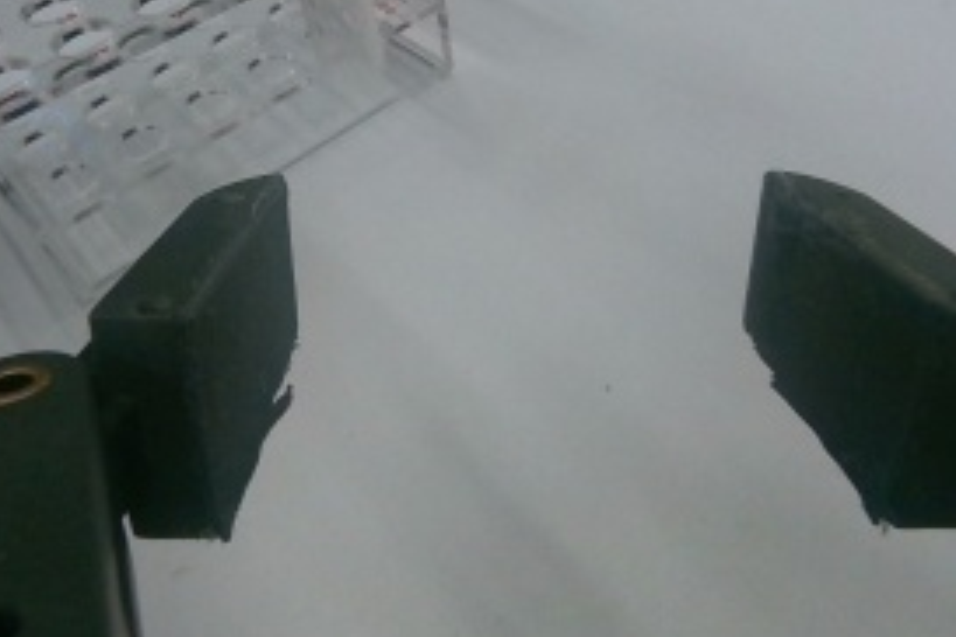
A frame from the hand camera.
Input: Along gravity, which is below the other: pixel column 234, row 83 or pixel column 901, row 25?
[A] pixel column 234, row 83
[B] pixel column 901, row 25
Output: B
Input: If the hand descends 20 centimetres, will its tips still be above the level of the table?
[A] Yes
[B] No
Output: B
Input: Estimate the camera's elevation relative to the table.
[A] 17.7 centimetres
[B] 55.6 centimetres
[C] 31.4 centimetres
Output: A
